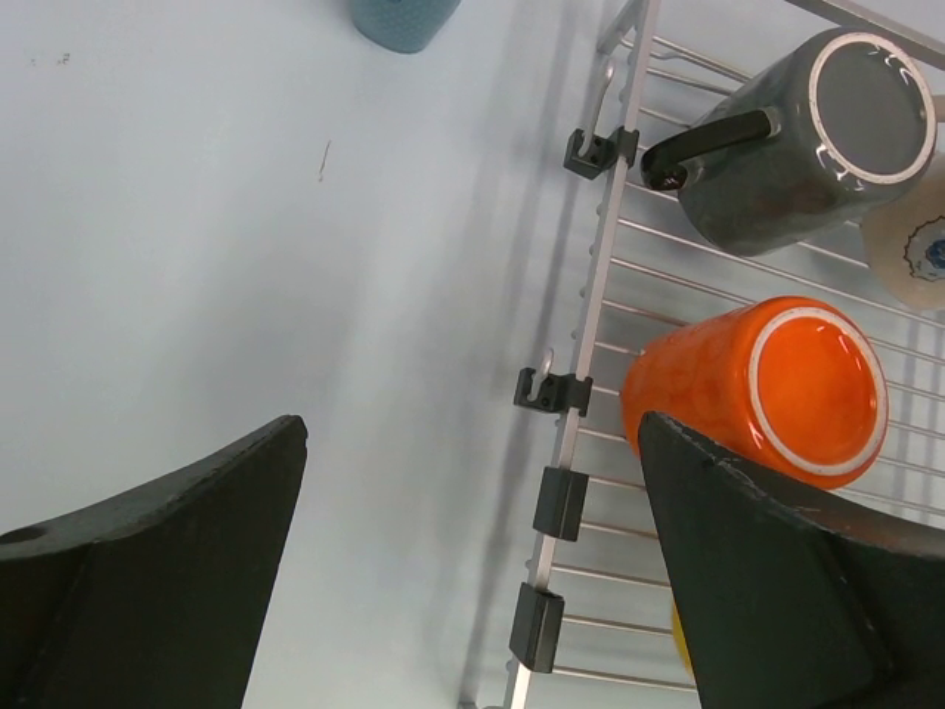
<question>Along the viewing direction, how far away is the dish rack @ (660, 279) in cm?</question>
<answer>about 36.7 cm</answer>
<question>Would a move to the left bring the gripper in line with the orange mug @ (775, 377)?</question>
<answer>nope</answer>
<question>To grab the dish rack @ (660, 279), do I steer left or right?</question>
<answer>right</answer>
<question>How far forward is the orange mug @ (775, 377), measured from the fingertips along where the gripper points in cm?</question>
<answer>about 6.1 cm</answer>
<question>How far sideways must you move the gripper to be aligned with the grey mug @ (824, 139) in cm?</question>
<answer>right by 15.3 cm</answer>
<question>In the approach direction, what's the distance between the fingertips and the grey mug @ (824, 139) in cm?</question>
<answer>about 14.9 cm</answer>
